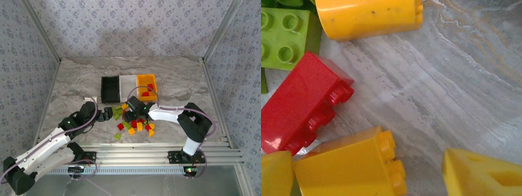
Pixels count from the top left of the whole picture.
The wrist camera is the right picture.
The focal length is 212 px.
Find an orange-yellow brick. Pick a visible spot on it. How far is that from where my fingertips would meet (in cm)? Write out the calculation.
Where the fingertips would meet: at (368, 159), depth ≈ 9.3 cm
Orange-yellow brick: at (346, 167), depth ≈ 8.9 cm
Ahead = object depth - fingertip depth = 8.9 - 9.3 = -0.4 cm
Right of the fingertips ≈ -0.9 cm
Down from the fingertips ≈ 0.1 cm
Total distance = √(ahead² + right² + down²) = √((-0.4)² + (-0.9)² + 0.1²) = 1.0 cm
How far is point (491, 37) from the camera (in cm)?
11.0
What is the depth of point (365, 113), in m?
0.119
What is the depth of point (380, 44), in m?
0.119
